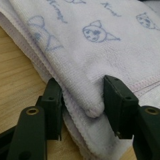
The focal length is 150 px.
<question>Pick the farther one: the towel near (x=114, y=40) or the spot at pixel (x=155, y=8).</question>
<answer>spot at pixel (x=155, y=8)</answer>
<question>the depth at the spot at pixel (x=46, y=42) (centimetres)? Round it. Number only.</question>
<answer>8</answer>
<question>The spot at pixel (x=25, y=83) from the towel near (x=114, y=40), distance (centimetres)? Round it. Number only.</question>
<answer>7</answer>
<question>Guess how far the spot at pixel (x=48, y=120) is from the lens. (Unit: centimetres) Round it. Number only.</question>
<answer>7</answer>
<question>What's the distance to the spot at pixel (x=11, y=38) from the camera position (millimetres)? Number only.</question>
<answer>125</answer>
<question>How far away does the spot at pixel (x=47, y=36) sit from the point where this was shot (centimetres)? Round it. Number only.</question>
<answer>8</answer>
